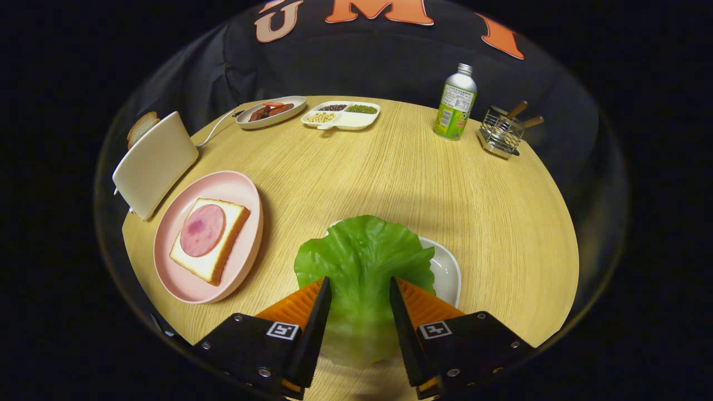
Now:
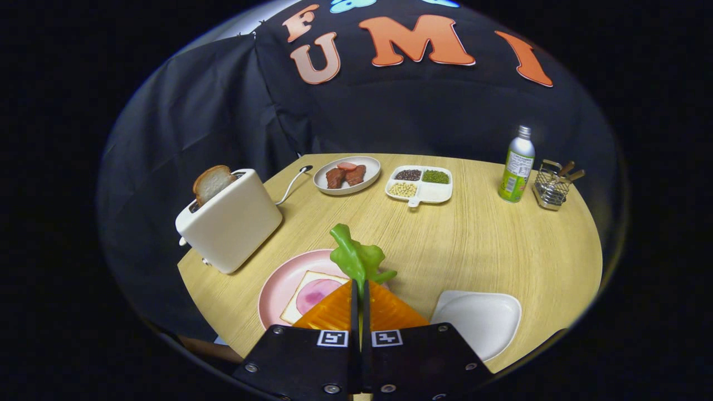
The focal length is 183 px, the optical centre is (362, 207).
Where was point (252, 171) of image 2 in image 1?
[174, 113]
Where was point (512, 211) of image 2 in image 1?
[448, 147]
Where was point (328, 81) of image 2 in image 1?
[280, 38]
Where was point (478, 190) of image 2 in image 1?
[409, 124]
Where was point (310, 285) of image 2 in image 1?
[195, 213]
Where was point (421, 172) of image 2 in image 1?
[347, 106]
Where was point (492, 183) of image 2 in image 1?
[428, 122]
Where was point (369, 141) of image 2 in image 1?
[308, 86]
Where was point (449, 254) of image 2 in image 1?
[356, 177]
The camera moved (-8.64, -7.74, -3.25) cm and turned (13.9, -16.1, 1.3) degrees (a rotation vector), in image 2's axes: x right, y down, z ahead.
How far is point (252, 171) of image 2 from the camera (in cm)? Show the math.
Same point in image 1: (174, 113)
Lens distortion: too large to triangulate
Estimated depth: about 32.4 cm
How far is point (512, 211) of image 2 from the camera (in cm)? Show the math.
Same point in image 1: (448, 147)
Lens distortion: too large to triangulate
Estimated depth: about 30.0 cm
